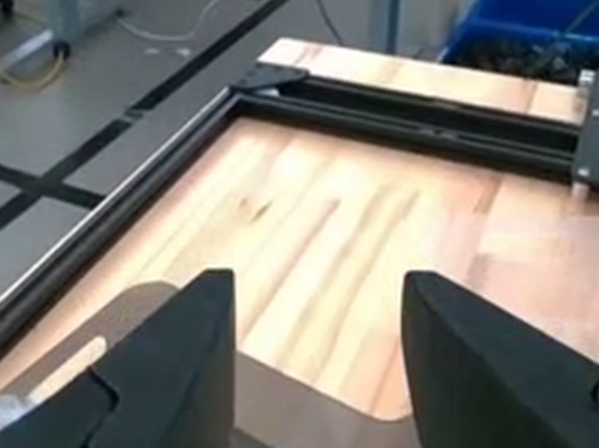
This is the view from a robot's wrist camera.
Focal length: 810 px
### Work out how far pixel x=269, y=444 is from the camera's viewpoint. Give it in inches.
18 inches

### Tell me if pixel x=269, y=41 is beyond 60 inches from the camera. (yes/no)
yes

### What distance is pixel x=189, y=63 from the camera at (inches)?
111 inches

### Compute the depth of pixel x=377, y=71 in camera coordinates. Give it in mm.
817 millimeters

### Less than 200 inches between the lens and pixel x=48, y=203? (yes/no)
yes

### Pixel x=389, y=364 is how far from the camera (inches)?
20 inches

